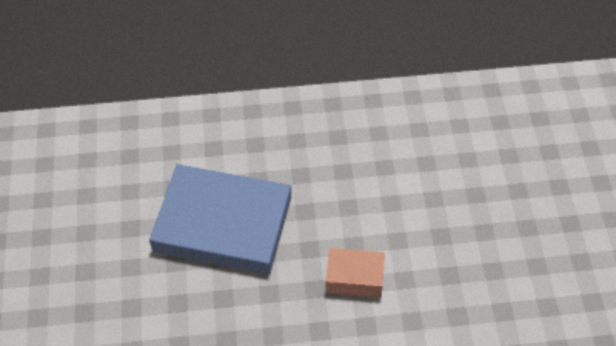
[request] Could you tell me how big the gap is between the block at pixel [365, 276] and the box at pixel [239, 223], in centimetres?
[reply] 4.3 cm
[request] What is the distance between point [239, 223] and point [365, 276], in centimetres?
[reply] 11.0 cm
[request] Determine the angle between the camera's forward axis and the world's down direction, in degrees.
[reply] 33°
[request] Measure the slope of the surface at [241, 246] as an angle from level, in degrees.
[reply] 0°
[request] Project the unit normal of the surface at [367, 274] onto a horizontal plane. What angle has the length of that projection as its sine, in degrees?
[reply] 0°
